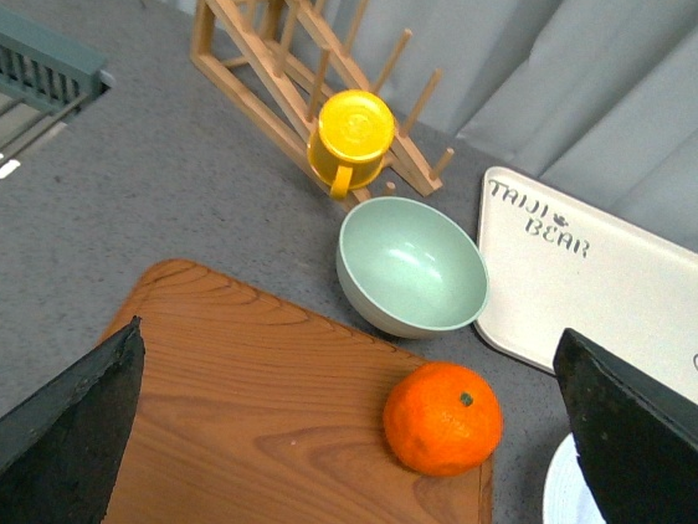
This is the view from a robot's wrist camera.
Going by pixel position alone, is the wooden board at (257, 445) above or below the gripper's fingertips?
below
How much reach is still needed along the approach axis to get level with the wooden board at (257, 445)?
approx. 5.6 in
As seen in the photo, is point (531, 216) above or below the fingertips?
above
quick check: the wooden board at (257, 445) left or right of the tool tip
left
